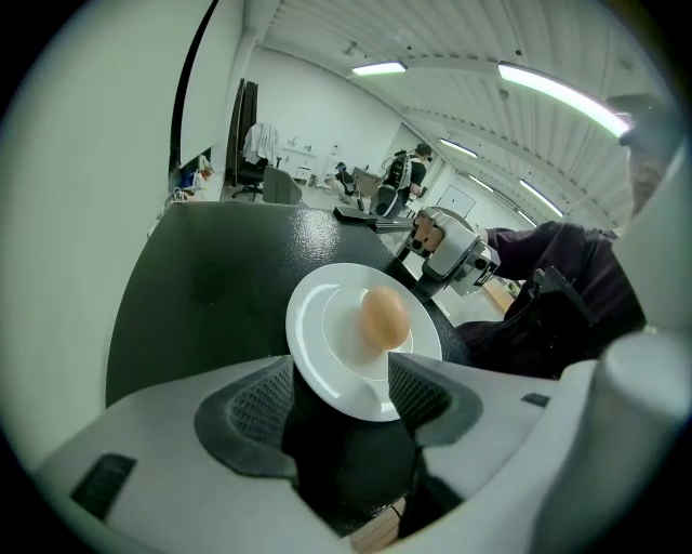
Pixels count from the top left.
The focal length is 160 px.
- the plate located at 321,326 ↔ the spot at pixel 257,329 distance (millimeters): 55
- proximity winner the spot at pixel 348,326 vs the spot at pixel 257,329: spot at pixel 257,329
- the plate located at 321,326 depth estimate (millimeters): 143
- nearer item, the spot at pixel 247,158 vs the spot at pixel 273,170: spot at pixel 273,170
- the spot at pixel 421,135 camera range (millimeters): 4104
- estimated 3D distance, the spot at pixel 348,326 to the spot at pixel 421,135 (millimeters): 6628
